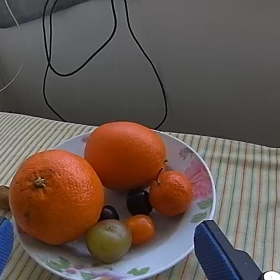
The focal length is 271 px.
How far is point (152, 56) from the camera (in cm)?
45.9
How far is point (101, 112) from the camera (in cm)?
58.5
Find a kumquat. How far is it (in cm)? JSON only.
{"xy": [140, 229], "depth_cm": 20.3}
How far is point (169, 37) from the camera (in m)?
0.423
